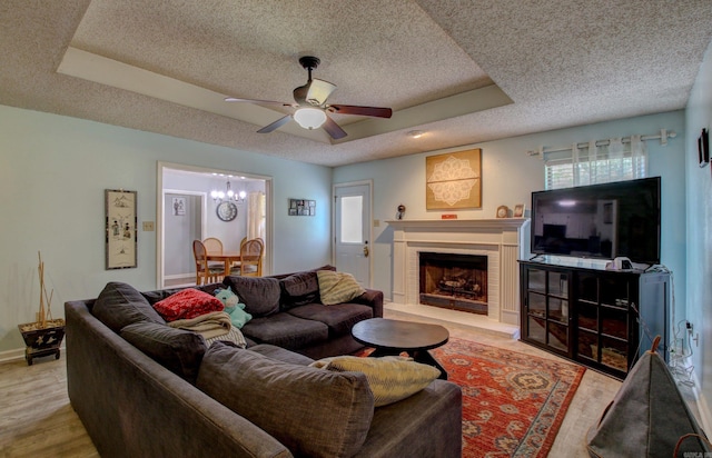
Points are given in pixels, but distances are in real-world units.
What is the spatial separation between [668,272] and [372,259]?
12.0 ft

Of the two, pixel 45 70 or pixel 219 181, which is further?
pixel 219 181

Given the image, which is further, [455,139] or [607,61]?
[455,139]

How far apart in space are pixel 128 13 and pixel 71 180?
221 centimetres

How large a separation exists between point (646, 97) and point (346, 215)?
166 inches

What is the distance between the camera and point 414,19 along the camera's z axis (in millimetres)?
2160

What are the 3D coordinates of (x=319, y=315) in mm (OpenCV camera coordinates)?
(-333, 795, 3135)

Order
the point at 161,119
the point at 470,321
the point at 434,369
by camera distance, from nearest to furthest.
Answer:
the point at 434,369 < the point at 161,119 < the point at 470,321

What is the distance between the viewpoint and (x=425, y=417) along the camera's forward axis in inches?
45.0

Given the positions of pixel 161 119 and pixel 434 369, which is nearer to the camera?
pixel 434 369

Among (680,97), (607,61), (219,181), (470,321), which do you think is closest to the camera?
(607,61)

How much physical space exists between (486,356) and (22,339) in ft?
14.5

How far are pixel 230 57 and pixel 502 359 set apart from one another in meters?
3.47

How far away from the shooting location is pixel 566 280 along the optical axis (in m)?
3.18

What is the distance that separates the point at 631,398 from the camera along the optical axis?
1.78 meters

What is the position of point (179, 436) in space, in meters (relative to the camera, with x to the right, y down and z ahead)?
(-0.52, 0.61, 1.00)

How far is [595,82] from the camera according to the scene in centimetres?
262

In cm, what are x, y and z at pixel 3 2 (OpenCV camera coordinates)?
(-178, -115, 172)

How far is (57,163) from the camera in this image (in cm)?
342

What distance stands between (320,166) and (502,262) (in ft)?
11.2

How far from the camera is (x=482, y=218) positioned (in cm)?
438

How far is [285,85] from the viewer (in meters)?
3.19

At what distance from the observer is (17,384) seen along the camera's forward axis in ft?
8.79
